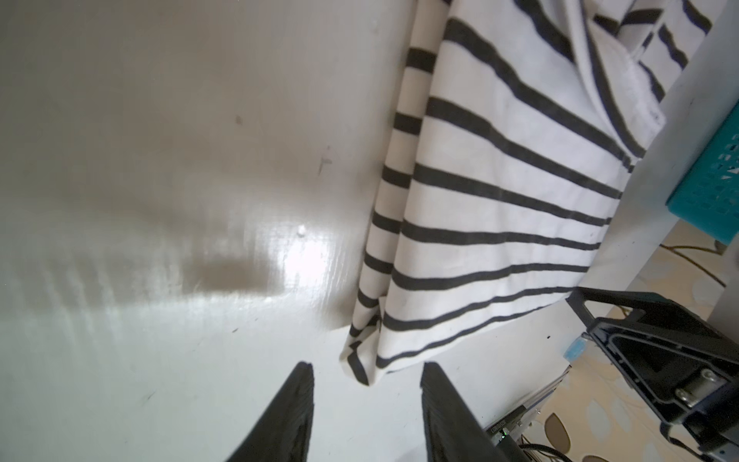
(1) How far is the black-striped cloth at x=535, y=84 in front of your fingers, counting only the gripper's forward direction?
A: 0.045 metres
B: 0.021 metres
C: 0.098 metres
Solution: A
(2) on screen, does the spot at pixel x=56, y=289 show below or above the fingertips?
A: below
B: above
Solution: B
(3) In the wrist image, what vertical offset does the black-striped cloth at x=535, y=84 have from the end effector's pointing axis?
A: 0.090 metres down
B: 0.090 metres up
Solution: B
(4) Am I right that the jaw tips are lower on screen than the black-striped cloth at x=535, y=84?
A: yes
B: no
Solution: A
